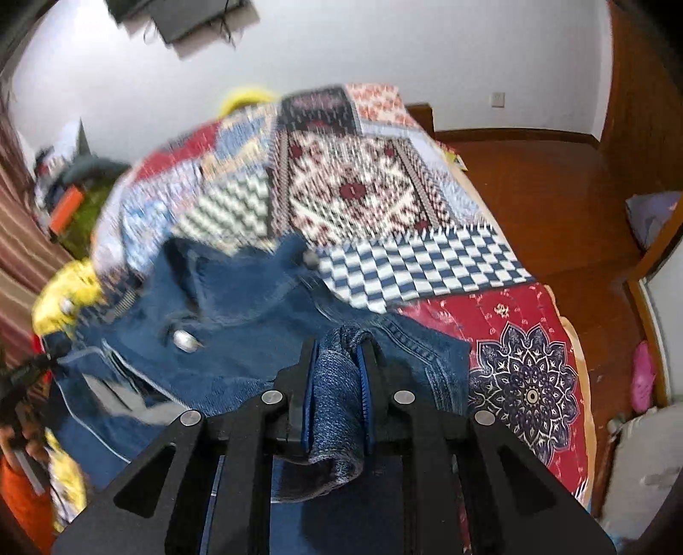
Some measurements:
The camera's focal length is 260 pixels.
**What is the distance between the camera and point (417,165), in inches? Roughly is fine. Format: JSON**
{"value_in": 14}

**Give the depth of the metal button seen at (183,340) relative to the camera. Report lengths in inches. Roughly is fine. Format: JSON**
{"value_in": 8}

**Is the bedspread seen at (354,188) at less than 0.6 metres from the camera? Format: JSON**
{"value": true}

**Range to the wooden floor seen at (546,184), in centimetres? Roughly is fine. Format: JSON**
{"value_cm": 88}

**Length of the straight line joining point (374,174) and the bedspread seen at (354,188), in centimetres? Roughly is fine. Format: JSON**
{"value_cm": 4}

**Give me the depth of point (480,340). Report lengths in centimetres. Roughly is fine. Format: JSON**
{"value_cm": 17}

